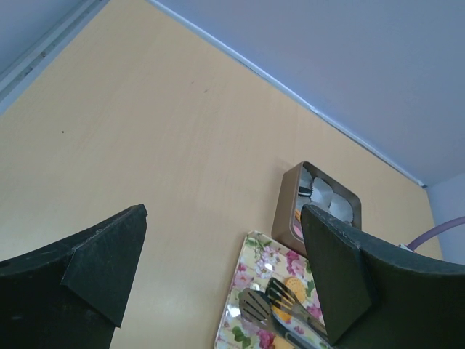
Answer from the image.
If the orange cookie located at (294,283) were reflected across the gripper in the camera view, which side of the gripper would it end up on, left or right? left
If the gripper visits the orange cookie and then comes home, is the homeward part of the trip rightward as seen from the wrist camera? no
